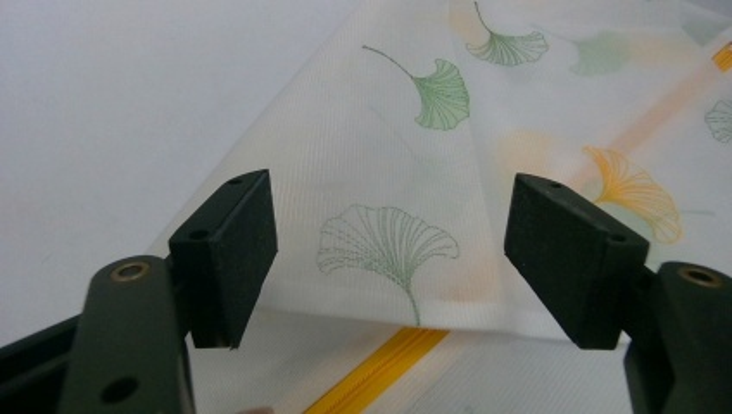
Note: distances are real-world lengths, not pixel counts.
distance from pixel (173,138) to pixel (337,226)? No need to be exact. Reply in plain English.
Around 0.10 m, point to point.
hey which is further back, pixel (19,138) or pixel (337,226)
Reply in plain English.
It's pixel (19,138).
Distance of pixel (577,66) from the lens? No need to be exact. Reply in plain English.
0.23 m or so.
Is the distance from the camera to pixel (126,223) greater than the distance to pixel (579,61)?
nope
